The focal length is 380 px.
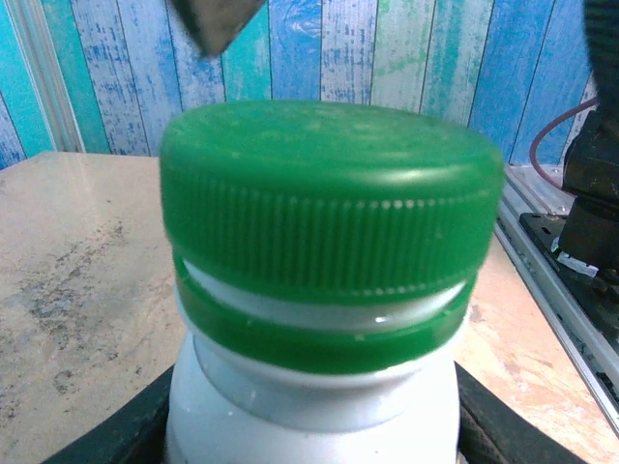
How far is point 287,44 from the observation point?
0.585 meters

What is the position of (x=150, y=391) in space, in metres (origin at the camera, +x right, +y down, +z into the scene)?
(-0.029, 0.029, 0.068)

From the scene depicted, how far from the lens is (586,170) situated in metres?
0.315

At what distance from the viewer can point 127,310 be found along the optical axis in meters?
0.312

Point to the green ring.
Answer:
[319,342]

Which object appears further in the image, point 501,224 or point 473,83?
point 473,83

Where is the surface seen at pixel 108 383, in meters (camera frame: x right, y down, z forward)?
(-0.136, 0.101, 0.251)

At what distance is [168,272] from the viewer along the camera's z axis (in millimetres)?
359

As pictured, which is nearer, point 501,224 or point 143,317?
point 143,317

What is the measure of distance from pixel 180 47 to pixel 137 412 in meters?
0.664

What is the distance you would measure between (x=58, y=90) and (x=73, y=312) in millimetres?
530

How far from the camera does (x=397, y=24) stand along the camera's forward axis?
552 mm

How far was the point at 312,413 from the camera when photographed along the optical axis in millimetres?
54

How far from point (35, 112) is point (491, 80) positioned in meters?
0.758

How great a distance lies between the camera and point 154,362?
0.267 m

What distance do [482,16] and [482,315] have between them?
44.9cm

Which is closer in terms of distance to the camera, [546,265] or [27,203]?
[546,265]

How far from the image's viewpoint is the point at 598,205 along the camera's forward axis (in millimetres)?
327
